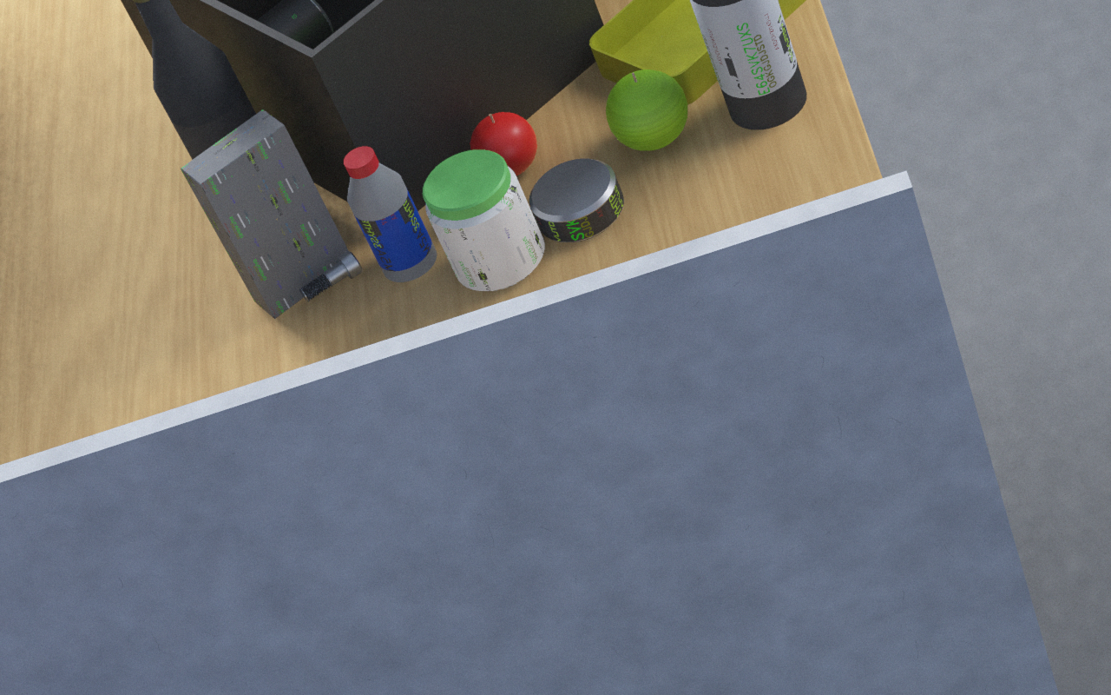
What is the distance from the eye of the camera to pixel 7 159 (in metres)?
2.678

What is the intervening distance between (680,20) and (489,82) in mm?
218

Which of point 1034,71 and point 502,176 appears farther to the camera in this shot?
point 1034,71

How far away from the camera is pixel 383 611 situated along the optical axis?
206.6cm

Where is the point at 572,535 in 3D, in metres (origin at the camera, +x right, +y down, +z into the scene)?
(0.014, 0.156, 2.031)

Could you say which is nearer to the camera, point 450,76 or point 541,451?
point 541,451

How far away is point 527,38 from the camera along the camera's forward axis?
2.395m

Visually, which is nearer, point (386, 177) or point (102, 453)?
point (102, 453)

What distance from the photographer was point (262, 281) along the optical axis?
7.587ft

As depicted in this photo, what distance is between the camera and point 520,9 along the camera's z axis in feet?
7.791

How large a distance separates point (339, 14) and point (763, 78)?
595 millimetres

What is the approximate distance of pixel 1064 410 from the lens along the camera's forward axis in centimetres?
302.2

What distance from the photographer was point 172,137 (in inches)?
102.66

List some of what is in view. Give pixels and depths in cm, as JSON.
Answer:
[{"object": "jar", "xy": [483, 221], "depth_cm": 220.5}, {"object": "bottle", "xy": [388, 217], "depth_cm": 226.5}]

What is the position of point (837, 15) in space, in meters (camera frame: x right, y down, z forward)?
(0.427, -0.503, 3.711)

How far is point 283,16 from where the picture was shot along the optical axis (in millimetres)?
2580

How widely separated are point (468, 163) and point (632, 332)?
1.341 ft

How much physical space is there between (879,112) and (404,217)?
4.605 ft
